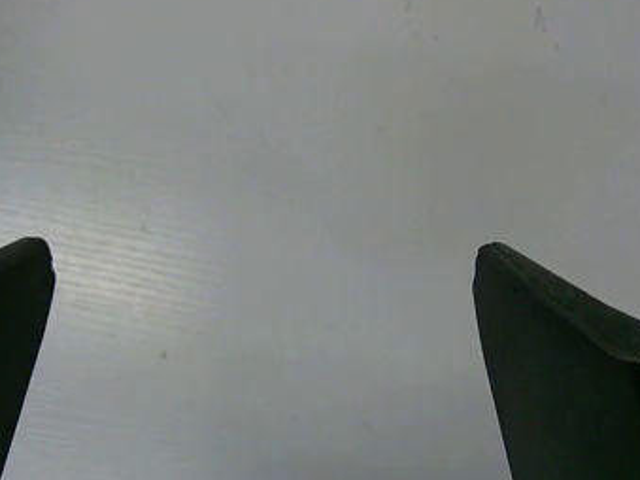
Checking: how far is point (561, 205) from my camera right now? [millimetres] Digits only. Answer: 378
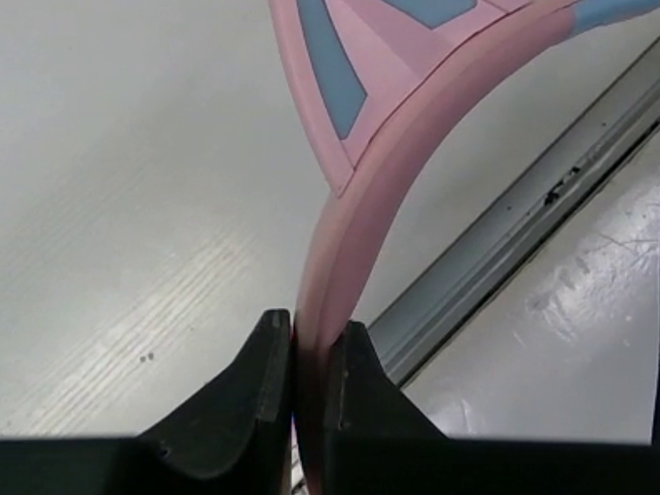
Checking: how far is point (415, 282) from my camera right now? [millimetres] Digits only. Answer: 423
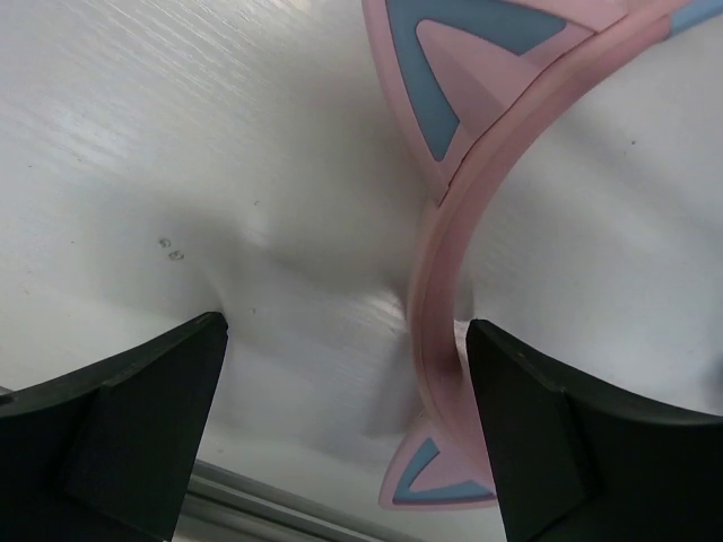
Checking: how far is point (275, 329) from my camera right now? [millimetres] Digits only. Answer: 155
